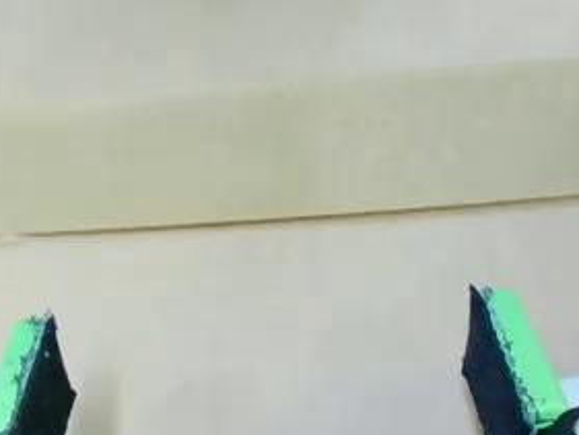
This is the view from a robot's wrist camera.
Please report the distance between the lens and the point at column 11, row 95. Measure in m. Answer: Approximately 0.232 meters.
Of the point at column 25, row 411 and the point at column 192, row 271, which lies nearer to the camera? Answer: The point at column 25, row 411.
How far into the scene is the point at column 575, row 203, counting from the camera, in m? Answer: Approximately 0.182 meters.
Looking at this photo, what's the depth of the point at column 415, row 110, in m? Answer: Approximately 0.206 meters.
